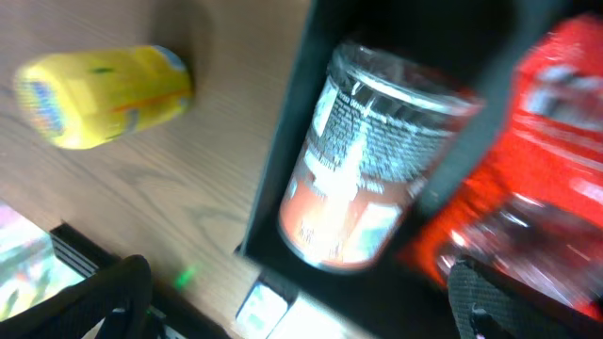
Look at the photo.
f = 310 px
### The gripper should point straight at the box at column 465, row 37. How far must it move in each in-plane direction, in m? Use signs: + is right and down.
(+0.082, -0.068)

### Along the gripper's forward direction, how far do the fingertips have left to the box at column 465, row 37, in m?
0.092

### Can you tell me how I should move the hand, sideways, vertically and forward or back, to get to the container at column 97, row 94, in m? Positive means right and down and forward.
(-0.115, -0.038, +0.101)

### In which direction and by how much should the end effector translate sideways to align with the red foil snack bag at column 541, row 166, in m? Use signs: + is right.
+0.101

### What is the depth gap between the gripper fingertips and the red foil snack bag at column 541, row 166, along the approach direction only, in m?
0.044

### wrist view, how much up or down to line the jaws with the red foil snack bag at column 541, row 166, in m? Count down as positive.
-0.019

